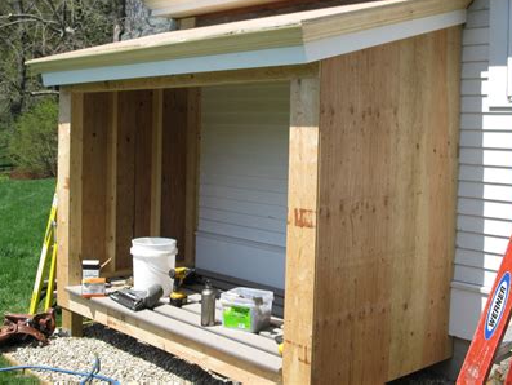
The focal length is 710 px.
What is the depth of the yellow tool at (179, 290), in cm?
616.4
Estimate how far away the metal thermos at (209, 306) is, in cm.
528.1
